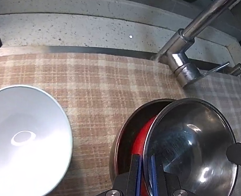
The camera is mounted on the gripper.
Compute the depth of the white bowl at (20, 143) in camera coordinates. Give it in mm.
It's 176 mm away.
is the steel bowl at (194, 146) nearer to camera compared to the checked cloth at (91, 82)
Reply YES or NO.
YES
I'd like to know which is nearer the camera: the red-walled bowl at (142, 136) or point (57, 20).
Pretty sure it's the red-walled bowl at (142, 136).
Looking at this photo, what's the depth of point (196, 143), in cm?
I'd say 17.0 cm.
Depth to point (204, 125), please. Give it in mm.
About 168 mm.
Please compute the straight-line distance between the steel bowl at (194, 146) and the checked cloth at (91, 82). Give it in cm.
They're about 16.8 cm apart.
